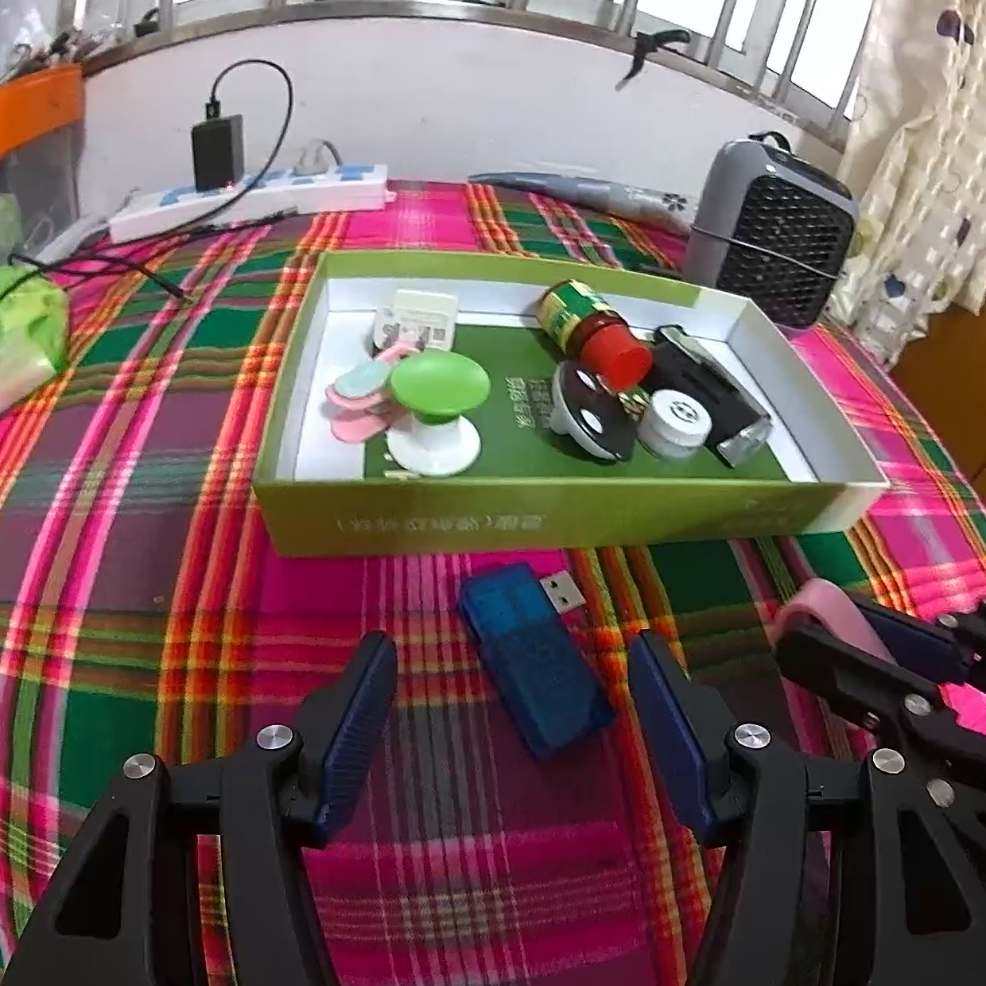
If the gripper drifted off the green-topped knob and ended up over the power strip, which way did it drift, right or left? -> left
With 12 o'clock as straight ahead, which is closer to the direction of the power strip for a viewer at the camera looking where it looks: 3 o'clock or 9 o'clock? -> 9 o'clock
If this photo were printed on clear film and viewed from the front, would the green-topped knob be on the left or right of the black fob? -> left
